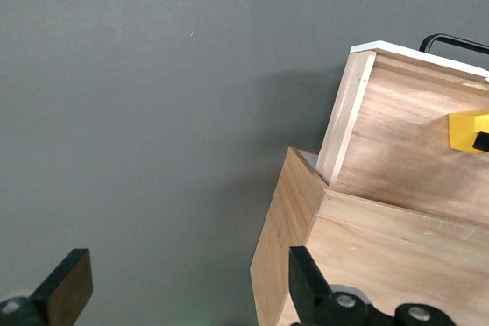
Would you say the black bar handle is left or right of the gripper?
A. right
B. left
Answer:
A
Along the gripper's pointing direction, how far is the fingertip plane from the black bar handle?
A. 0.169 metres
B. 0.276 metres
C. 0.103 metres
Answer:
B
